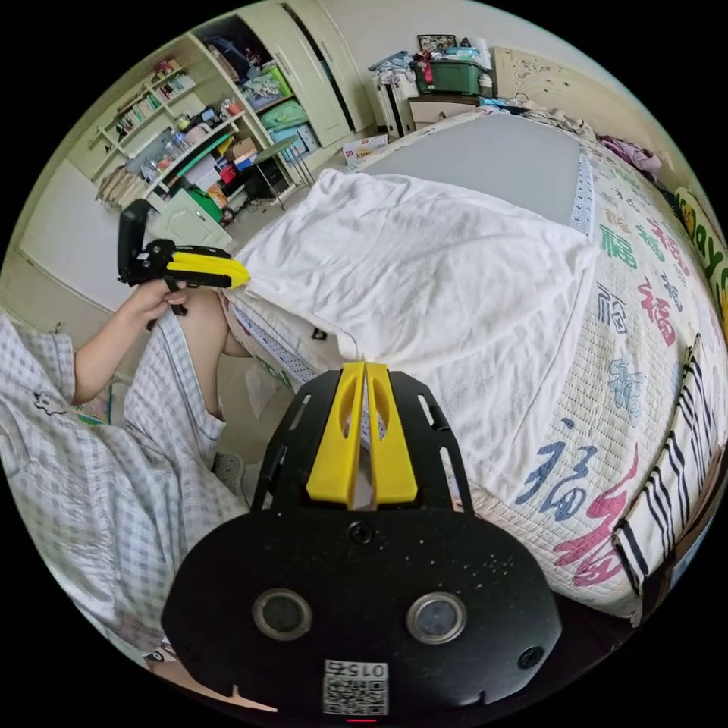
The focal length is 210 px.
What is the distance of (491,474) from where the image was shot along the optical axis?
17.6 cm

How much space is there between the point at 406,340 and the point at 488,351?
90 millimetres

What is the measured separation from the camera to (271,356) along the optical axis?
1.150 feet

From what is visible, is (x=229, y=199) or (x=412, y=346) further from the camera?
(x=229, y=199)

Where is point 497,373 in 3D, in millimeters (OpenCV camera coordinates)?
(137, 5, 200)

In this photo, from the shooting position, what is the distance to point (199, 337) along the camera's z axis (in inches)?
15.79

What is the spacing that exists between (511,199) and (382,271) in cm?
30.3

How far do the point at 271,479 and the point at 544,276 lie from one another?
31.4 centimetres

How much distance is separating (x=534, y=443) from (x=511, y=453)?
0.102ft

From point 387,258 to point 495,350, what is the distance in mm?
179

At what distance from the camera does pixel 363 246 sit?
281mm

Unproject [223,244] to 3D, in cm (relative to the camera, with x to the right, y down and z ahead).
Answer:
(-138.5, -120.1, 160.0)

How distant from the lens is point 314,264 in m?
0.30

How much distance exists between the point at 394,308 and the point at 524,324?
0.15m

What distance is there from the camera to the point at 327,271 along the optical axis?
0.949 feet

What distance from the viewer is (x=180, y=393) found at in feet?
1.07

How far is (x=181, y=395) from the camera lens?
32.6 cm

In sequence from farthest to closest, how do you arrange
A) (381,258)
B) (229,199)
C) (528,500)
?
1. (229,199)
2. (381,258)
3. (528,500)

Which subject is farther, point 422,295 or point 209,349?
point 209,349

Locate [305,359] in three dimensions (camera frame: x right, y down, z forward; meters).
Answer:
(-0.084, -0.013, 0.286)

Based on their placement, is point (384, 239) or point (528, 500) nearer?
point (528, 500)

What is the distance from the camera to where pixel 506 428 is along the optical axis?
0.607 feet

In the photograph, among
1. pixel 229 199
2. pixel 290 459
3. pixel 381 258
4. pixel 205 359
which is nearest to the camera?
pixel 290 459
